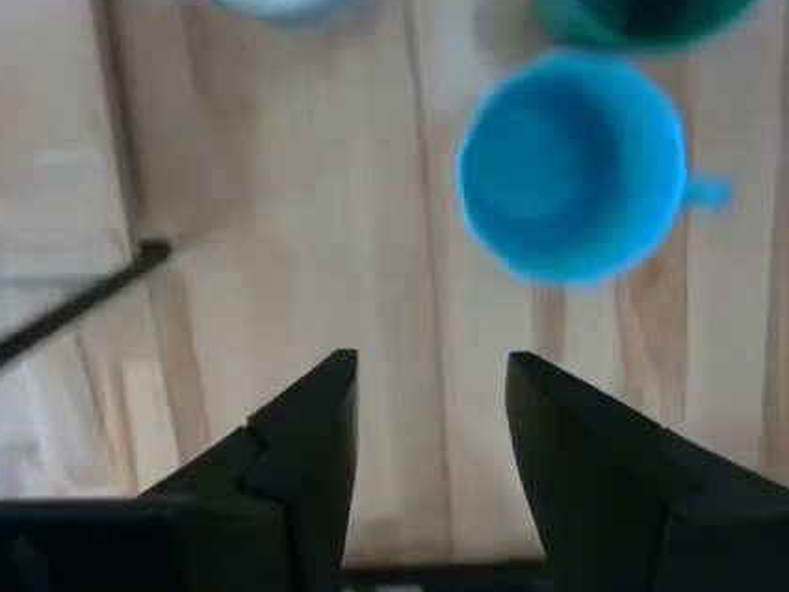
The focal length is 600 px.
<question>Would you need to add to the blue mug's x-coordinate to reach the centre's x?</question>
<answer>no</answer>
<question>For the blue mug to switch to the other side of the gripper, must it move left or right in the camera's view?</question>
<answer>left</answer>
